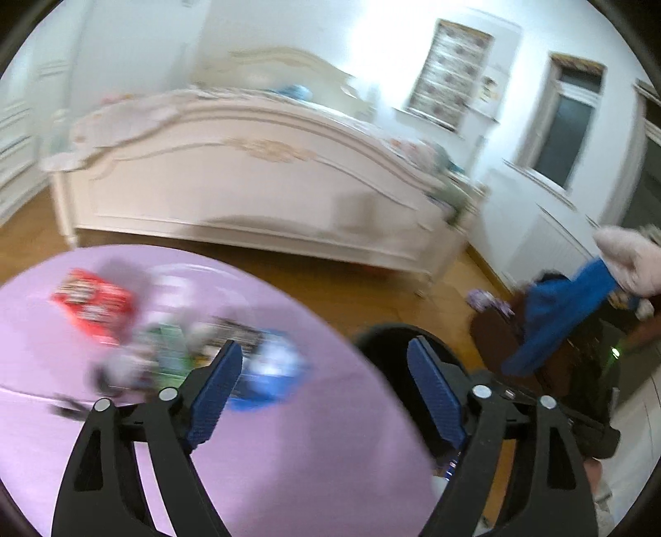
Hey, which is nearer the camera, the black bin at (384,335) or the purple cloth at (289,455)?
purple cloth
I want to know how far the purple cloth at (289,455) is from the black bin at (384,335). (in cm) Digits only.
33.1
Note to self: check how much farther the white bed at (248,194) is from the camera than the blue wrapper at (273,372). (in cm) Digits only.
67.4
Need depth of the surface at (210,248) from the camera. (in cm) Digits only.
112.7
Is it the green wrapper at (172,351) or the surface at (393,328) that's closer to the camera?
green wrapper at (172,351)
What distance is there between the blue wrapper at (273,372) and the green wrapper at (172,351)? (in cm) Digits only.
8.6
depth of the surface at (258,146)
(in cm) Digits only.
74.6
